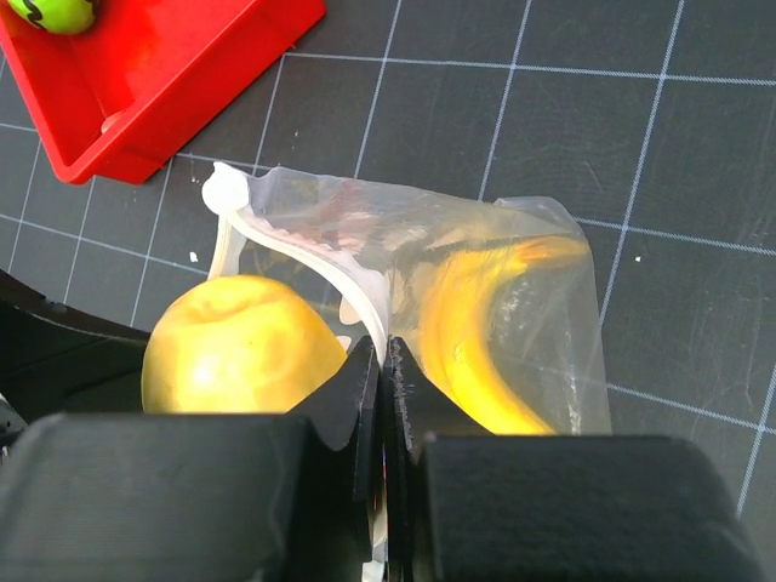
the banana at pixel 464,308 sideways distance from gripper (centimetres; use signs: + is right): +5
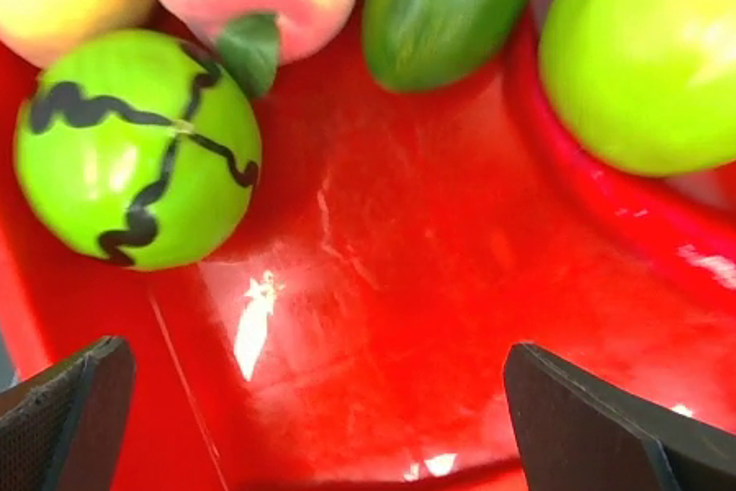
the green round fruit at pixel 138,136 sideways distance from gripper (centimetres; use signs: + is right): -6
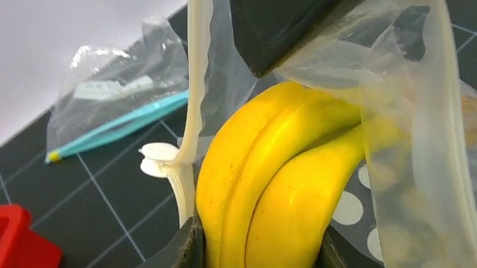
the red tray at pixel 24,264 sideways distance from gripper (centimetres; positive means right): -23
